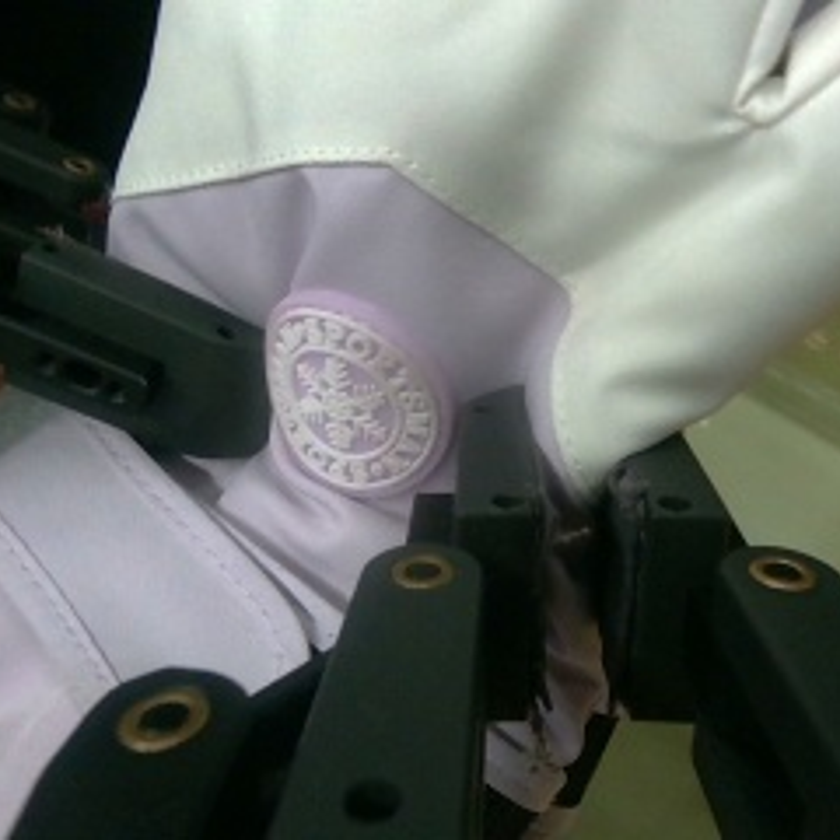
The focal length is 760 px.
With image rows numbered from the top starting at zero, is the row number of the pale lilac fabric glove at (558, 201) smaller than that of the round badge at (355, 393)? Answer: Yes.
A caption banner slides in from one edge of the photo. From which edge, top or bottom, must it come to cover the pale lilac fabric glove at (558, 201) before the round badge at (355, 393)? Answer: Top.
